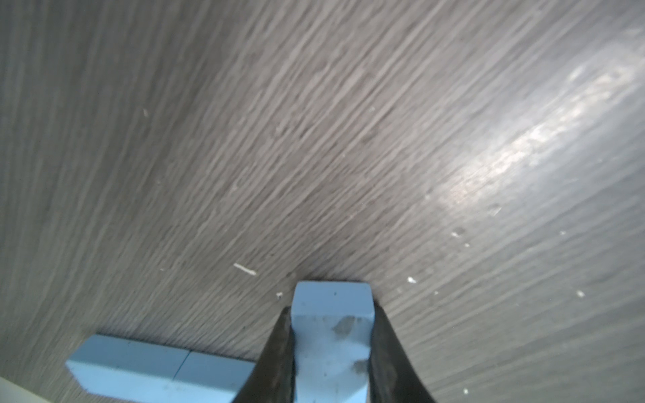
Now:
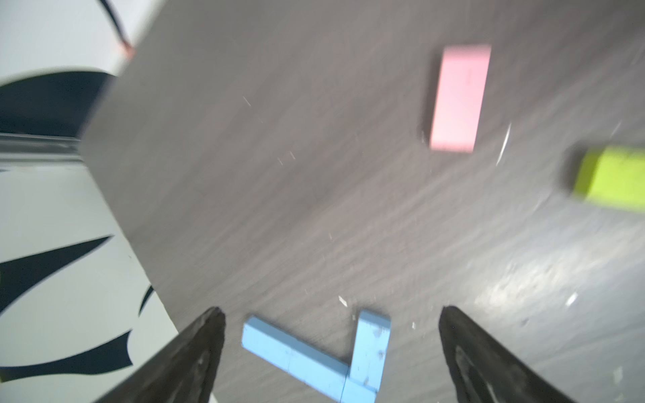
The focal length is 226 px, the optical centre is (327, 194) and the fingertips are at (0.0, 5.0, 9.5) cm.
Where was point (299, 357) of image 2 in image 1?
[193, 390]
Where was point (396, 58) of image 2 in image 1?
out of view
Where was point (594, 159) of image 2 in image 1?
out of view
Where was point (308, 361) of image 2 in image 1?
[213, 393]
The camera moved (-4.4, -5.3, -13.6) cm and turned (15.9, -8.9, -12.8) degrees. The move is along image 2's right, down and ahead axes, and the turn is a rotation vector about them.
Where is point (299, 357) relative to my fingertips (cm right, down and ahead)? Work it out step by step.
Match in image 1: (193, 390)
Lens distortion: small
With the camera's turn undone = (193, 390) rotated by (-15.9, 8.9, 12.8) degrees = (150, 459)
Shift in x = 150 − 299 = -149 px
Pixels from centre = 150 − 327 = -177 px
Depth = (focal length × move right − pixels from centre × move ahead) ÷ shift = (226 × (-4.4) − (-177) × (-13.6)) ÷ (-149) = (-994.4 − 2407.2) ÷ (-149) = -3401.6 ÷ (-149) = 22.8 cm
Right of the camera ≈ -2.8 cm
Down from the camera ≈ 15.5 cm
From the fingertips = (right, down, depth) − fingertips = (-2.8, 15.5, 22.8) − (0.0, 5.0, 9.5) = (-2.8, 10.5, 13.3) cm
Between the fingers? no
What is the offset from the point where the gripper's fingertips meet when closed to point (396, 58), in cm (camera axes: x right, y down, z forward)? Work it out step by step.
Match in image 1: out of view, so can't triangulate
Depth ≈ 18.6 cm
Right of the camera ≈ 5.7 cm
Down from the camera ≈ -10.5 cm
From the fingertips = (right, down, depth) − fingertips = (5.7, -10.5, 18.6) − (0.0, 5.0, 9.5) = (5.7, -15.5, 9.1) cm
Between the fingers? no
